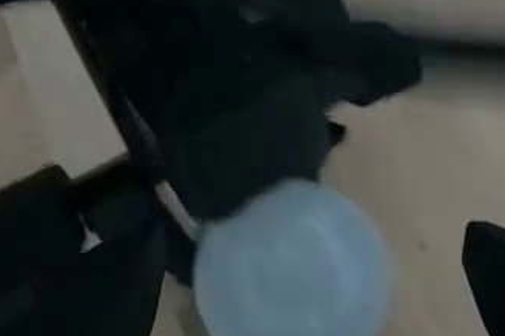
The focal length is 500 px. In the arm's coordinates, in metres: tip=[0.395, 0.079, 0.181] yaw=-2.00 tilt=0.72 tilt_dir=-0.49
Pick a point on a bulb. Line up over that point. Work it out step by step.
Bulb: at (293, 278)
Spot straight below the gripper: (266, 299)
Error right in the picture ≈ -0.001 m
Error up in the picture ≈ -0.006 m (measured in the arm's xy plane; from this camera angle, the point appears above the landing spot)
Picture right, in the arm's axes = (cos(yaw), sin(yaw)) = (cos(-2.00), sin(-2.00)) = (-0.416, -0.909)
Picture up, in the arm's axes = (-sin(yaw), cos(yaw)) = (0.909, -0.416)
Move = error right * picture right + error up * picture up = -0.001 * (-0.416, -0.909) + (-0.006) * (0.909, -0.416) = (-0.005, 0.003) m
New position = tip + move = (0.395, 0.079) + (-0.005, 0.003) = (0.390, 0.082) m
Length of the move = sqrt((-0.005)^2 + 0.003^2) = 0.006 m
Lined up to begin with (within 0.02 m)? 0.006 < 0.02, so yes
